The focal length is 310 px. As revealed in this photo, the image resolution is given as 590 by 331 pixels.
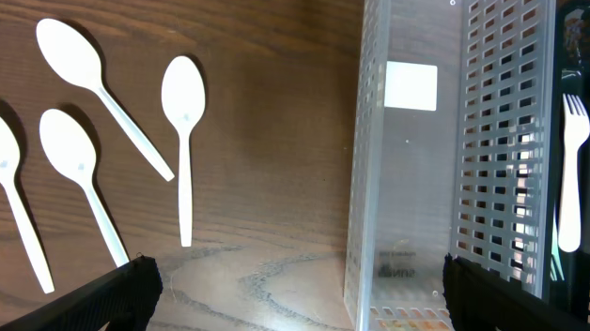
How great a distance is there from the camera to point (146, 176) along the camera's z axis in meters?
0.276

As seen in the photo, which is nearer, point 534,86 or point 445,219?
point 534,86

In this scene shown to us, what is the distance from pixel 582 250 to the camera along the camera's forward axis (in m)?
0.295

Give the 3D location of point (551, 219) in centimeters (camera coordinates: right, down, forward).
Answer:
(18.5, 3.9, 21.5)

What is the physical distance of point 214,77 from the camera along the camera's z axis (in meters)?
0.284

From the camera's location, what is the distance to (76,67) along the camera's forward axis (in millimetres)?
269

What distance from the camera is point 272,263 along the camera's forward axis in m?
0.285

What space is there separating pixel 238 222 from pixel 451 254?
8.33 inches

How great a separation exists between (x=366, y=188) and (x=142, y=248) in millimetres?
207

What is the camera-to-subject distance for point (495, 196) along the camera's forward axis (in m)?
0.253

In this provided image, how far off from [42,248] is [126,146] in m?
0.114

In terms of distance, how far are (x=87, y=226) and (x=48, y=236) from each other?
0.034 meters

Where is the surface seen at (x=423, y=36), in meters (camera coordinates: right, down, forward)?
(0.128, -0.130, 0.303)

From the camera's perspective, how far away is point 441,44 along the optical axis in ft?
0.999

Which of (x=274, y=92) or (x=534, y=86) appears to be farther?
(x=274, y=92)

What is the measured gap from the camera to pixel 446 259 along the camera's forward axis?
29.6 centimetres

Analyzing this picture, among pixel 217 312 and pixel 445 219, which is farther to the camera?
pixel 445 219
